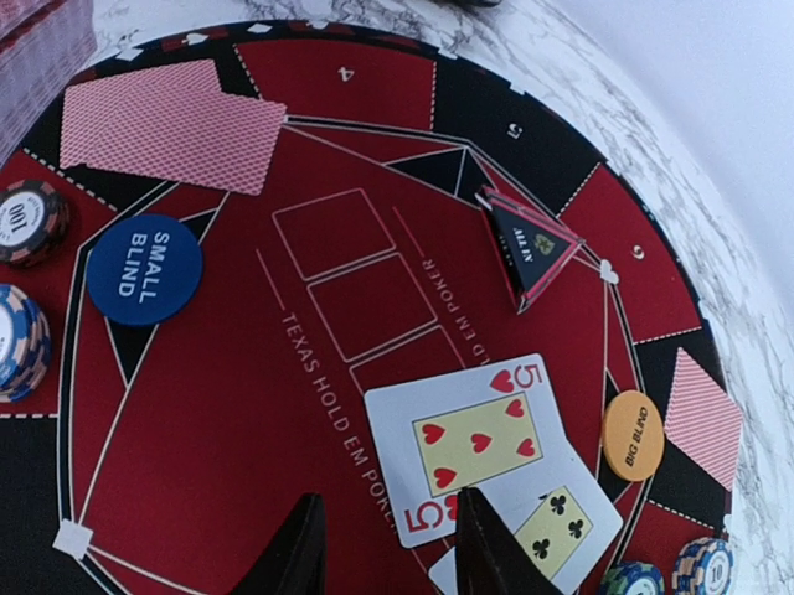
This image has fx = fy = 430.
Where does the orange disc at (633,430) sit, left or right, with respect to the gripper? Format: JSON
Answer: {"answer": "right"}
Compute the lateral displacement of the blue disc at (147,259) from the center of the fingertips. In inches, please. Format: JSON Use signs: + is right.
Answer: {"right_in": -3.7}
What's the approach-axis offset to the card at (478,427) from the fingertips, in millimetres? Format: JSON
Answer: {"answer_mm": 66}
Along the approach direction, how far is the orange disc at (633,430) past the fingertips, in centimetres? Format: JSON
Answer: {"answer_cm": 7.7}
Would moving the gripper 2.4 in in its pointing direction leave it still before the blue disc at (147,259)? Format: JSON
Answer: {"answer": true}
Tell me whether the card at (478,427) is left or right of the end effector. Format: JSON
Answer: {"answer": "right"}
